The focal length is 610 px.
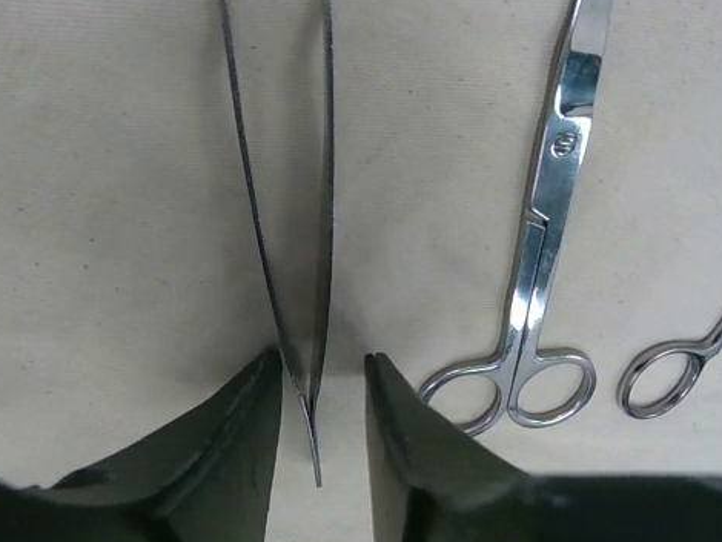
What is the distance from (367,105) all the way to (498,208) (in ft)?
0.129

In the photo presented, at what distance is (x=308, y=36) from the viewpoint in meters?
0.110

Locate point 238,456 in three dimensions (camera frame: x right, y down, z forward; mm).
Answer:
(-19, 29, 93)

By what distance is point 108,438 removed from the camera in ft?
0.496

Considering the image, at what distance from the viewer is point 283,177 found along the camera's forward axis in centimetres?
12.3

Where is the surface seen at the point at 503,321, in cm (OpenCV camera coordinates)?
(3.7, 1.3, 15.7)

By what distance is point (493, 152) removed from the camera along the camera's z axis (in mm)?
130

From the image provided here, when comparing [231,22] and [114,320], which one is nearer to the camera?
[231,22]

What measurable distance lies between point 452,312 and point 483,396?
0.109ft

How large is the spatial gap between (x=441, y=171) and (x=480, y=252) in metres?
0.024

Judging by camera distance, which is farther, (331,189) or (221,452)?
(331,189)

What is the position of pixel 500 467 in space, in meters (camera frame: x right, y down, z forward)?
(0.018, 0.026, 0.079)

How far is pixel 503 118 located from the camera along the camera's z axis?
0.413 feet

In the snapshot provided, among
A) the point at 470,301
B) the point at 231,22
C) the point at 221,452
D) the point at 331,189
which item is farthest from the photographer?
the point at 470,301

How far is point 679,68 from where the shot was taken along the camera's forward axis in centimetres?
12.8

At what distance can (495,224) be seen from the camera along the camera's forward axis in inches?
5.51

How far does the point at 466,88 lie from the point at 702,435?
152 mm

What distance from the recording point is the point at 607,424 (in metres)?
0.188

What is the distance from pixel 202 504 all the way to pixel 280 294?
7.2 cm

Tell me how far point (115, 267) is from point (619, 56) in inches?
4.43

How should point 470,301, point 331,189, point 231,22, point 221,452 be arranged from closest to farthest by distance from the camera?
point 221,452 → point 231,22 → point 331,189 → point 470,301

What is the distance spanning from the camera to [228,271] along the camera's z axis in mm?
132

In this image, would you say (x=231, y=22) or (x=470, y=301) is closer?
(x=231, y=22)
